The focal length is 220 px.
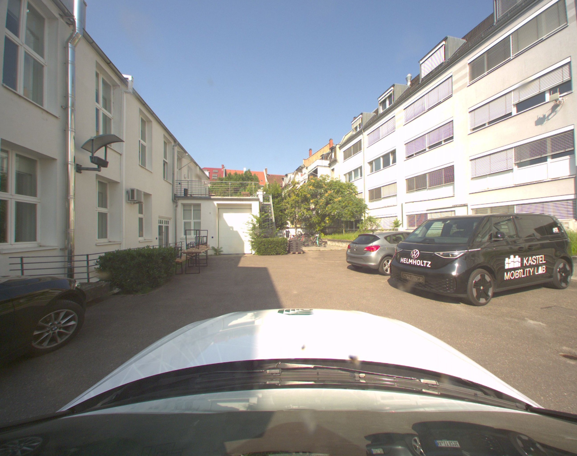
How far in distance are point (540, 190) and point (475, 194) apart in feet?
9.49

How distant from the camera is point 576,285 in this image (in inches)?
218

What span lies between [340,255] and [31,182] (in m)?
13.0

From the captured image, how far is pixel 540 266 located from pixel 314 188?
18717mm

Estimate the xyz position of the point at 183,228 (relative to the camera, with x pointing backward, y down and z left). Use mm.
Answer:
(-15137, 138, 7676)

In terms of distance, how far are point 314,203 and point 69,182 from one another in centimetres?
1926

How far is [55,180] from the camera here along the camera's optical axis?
602cm

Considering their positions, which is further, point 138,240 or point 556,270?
point 138,240

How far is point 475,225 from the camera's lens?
4721mm

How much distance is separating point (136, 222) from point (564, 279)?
1488cm

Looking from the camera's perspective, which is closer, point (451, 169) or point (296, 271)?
point (296, 271)

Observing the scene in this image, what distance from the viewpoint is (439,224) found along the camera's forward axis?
5.33 meters

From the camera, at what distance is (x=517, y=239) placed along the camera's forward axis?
4941 mm

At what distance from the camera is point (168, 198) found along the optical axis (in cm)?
1377

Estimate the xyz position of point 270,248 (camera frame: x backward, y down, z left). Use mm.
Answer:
(-13722, 1359, 1413)

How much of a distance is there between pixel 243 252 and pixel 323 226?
1096cm

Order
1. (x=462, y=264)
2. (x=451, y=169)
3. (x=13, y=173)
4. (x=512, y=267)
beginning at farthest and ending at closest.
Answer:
(x=451, y=169) → (x=13, y=173) → (x=512, y=267) → (x=462, y=264)

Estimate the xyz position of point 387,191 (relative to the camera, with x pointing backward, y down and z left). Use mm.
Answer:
(-20993, -3410, -9219)

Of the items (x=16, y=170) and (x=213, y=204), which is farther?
(x=213, y=204)

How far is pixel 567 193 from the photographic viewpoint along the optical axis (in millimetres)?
9766

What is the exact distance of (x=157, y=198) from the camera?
12202 mm

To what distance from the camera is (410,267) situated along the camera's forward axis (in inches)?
198

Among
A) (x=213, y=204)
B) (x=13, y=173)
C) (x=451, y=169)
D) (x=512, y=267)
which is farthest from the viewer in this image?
(x=451, y=169)
